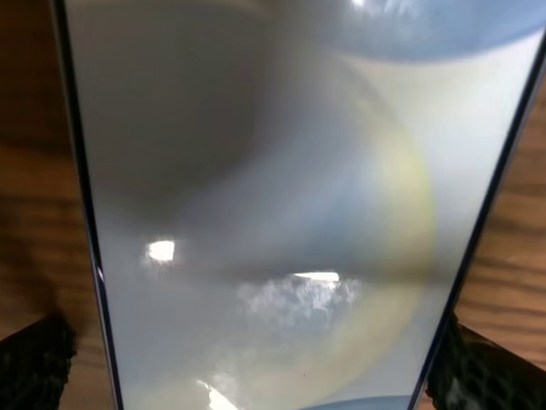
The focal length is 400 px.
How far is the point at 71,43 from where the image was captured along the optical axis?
0.068 meters

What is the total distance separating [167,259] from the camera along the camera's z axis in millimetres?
88

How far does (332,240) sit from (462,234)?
0.030 metres

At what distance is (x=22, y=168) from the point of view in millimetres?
78

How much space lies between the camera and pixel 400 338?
101 millimetres

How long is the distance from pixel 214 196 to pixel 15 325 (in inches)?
2.56

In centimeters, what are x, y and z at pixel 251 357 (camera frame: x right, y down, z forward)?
(-0.6, 3.9, 10.1)

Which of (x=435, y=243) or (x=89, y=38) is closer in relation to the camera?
(x=89, y=38)

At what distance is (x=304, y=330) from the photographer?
9.8cm

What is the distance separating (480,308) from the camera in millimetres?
104

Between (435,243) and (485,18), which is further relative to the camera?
(435,243)

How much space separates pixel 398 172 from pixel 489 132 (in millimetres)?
19

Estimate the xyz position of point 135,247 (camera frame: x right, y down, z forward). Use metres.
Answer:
(-0.031, 0.009, 0.087)

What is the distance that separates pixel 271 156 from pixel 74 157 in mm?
40

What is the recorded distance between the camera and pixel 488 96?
7.7 cm

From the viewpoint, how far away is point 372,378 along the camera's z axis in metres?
0.106

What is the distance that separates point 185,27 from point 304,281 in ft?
0.194

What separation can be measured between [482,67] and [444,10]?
13mm

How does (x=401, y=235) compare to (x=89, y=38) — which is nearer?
(x=89, y=38)

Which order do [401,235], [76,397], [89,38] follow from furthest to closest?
[76,397]
[401,235]
[89,38]

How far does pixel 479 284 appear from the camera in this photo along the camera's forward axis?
0.328ft

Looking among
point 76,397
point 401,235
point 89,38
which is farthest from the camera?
point 76,397

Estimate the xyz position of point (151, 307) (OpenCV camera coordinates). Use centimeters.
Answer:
(-2.9, 2.5, 9.4)
